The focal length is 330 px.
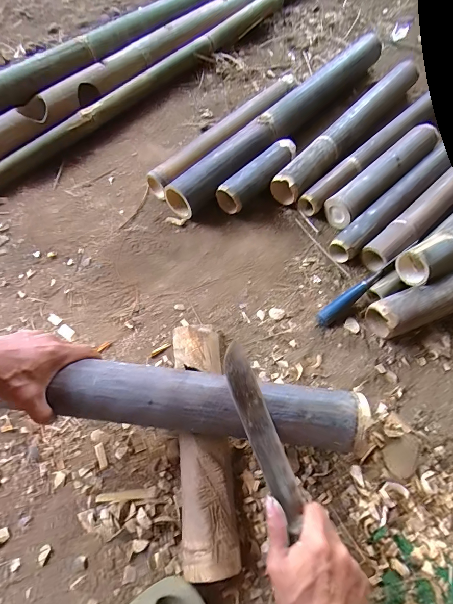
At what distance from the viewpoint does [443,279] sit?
538 millimetres

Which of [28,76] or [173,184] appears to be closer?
[173,184]

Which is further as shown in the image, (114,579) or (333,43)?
(333,43)

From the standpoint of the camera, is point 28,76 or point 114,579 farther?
point 28,76

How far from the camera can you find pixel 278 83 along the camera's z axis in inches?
31.05

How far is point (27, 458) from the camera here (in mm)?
467

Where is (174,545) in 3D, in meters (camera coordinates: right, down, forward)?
(-0.067, 0.313, 0.419)

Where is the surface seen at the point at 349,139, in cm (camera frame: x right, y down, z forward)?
(27.2, -36.0, 71.8)

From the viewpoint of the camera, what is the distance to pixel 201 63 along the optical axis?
882 millimetres

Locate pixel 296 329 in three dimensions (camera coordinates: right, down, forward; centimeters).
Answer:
(11.8, 4.6, 55.3)

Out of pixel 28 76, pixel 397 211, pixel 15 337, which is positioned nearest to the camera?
pixel 15 337

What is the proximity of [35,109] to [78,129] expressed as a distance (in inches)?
3.85

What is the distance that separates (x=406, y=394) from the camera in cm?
50.0

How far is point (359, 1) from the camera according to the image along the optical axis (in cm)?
106.7

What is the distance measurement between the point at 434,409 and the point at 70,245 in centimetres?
68.9

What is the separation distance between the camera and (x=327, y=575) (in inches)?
12.25

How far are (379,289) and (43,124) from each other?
77.0 cm

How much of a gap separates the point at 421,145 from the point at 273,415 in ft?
2.167

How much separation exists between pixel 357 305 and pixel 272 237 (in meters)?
0.210

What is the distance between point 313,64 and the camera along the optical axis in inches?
36.79

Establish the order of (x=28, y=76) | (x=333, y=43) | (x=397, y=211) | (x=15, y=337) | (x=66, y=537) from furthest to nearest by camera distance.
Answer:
(x=333, y=43) → (x=28, y=76) → (x=397, y=211) → (x=66, y=537) → (x=15, y=337)

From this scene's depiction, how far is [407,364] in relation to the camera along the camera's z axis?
52.2 centimetres

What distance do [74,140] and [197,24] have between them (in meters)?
0.509
